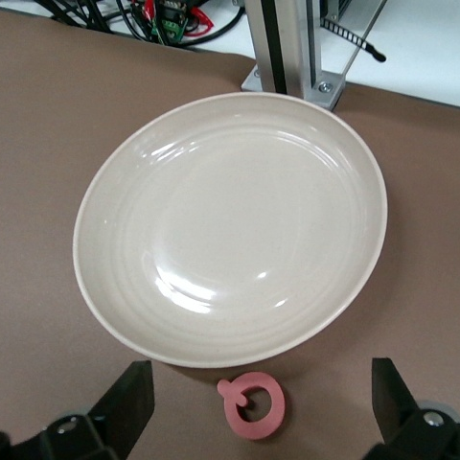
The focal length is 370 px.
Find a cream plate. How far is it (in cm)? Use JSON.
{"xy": [229, 228], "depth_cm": 25.2}
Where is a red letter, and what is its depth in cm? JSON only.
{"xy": [254, 405], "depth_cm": 20.0}
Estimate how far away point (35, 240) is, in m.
0.270
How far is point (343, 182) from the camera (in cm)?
25.1
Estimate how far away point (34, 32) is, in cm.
40.4
